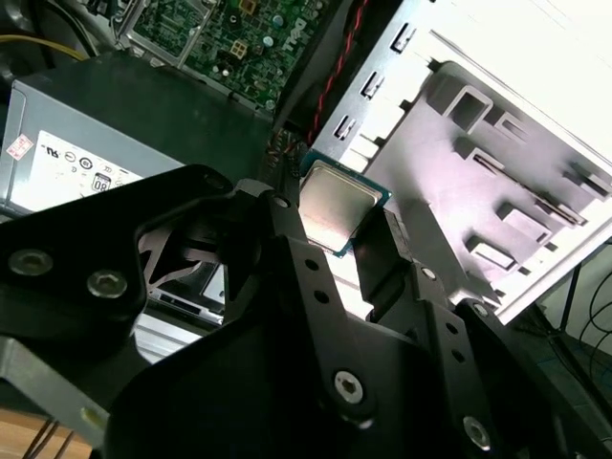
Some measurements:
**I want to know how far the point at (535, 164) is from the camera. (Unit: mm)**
approximately 362 millimeters

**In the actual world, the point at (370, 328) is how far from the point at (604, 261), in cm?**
approximately 159.1 centimeters

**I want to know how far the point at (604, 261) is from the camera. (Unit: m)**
approximately 1.301 meters

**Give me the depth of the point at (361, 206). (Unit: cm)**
approximately 15.0 centimeters

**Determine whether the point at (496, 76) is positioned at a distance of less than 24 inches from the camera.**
yes

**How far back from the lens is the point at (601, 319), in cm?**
approximately 145.8 centimeters

